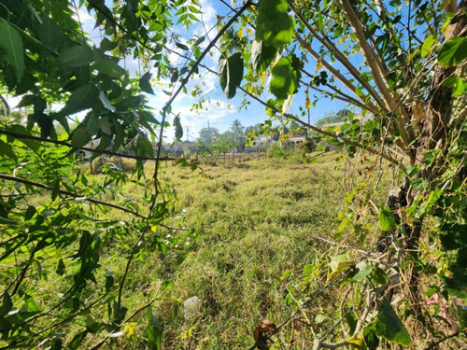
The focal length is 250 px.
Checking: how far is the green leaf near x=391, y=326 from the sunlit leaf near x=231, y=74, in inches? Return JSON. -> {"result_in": 23.6}
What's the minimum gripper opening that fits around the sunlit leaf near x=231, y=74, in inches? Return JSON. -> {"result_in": 1.9}
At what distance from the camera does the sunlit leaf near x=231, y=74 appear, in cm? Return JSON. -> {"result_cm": 50.4}
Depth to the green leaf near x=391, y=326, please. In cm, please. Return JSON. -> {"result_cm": 51.1}
